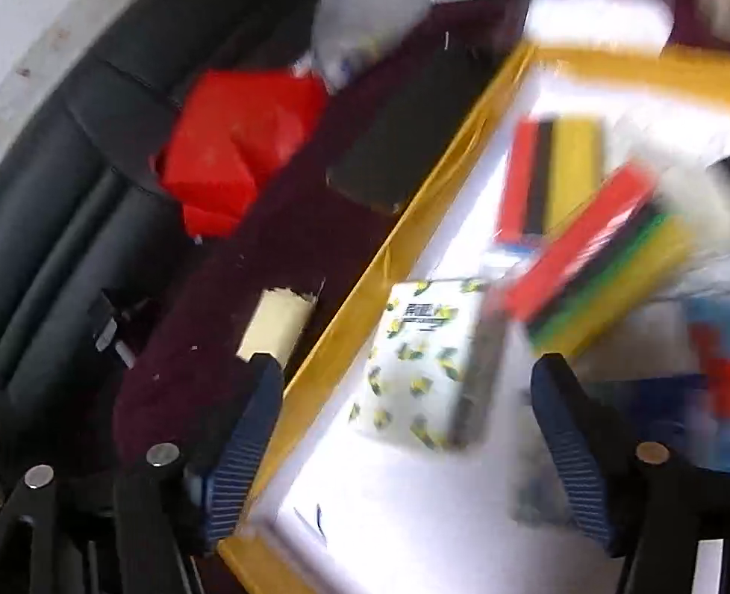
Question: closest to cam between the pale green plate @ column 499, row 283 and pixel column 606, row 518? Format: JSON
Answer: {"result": null}

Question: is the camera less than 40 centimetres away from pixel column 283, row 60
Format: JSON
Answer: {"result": false}

